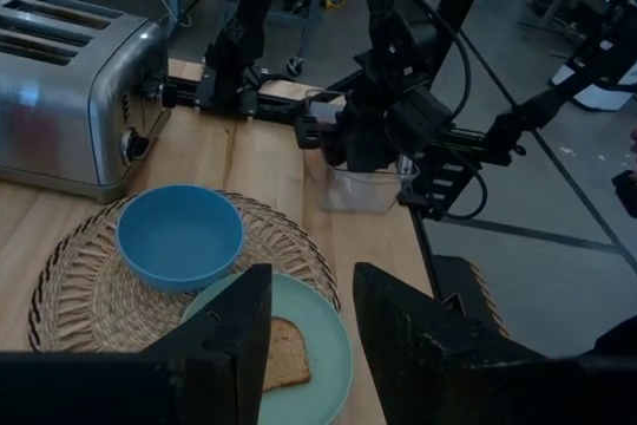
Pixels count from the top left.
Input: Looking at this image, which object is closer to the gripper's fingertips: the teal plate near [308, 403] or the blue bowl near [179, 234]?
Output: The teal plate.
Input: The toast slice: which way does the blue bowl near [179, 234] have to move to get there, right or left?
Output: Right.
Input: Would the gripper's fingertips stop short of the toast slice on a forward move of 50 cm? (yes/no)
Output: No.
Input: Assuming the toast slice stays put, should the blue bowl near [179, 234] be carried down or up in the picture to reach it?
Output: Down.
